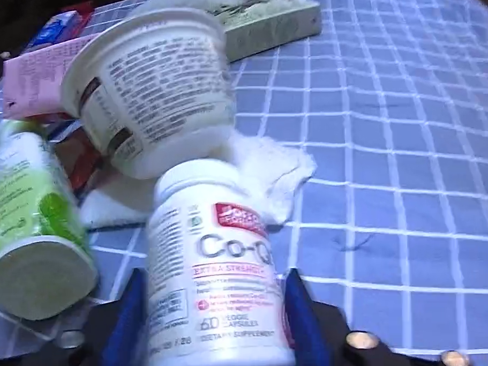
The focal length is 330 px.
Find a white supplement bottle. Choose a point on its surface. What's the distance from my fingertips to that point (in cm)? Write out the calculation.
Where the fingertips would meet: pixel (217, 286), depth ~ 12.9 cm
White supplement bottle: pixel (215, 274), depth ~ 9.4 cm
Ahead = object depth - fingertip depth = 9.4 - 12.9 = -3.5 cm
Right of the fingertips ~ -0.1 cm
Down from the fingertips ~ -1.4 cm
Distance = sqrt(ahead**2 + right**2 + down**2) = sqrt((-3.5)**2 + (-0.1)**2 + (-1.4)**2) = 3.8 cm
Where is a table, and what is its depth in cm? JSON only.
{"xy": [432, 167], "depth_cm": 15.1}
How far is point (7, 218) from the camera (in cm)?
11.3
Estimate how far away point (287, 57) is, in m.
0.250
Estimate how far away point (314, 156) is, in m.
0.174
